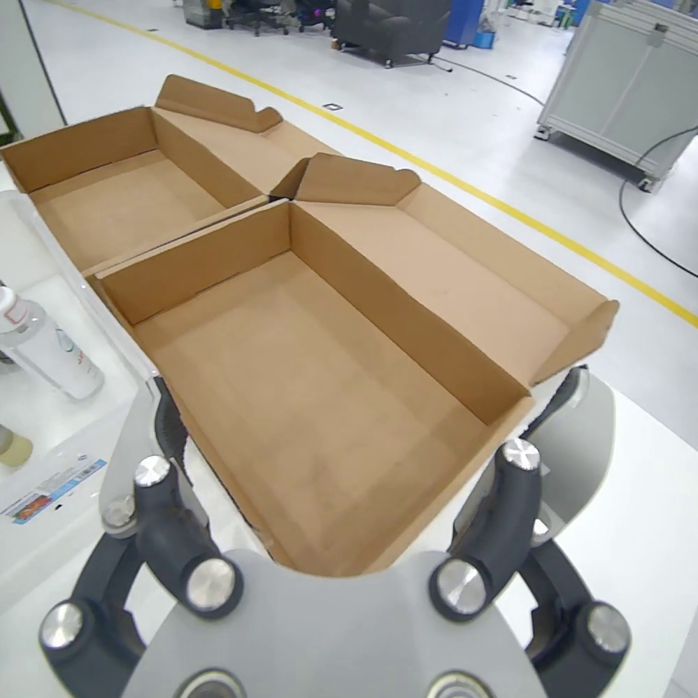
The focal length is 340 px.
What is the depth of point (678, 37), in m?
1.653
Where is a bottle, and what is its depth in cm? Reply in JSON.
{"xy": [28, 336], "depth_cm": 22.9}
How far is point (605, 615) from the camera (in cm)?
6.4
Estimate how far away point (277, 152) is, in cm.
56.6
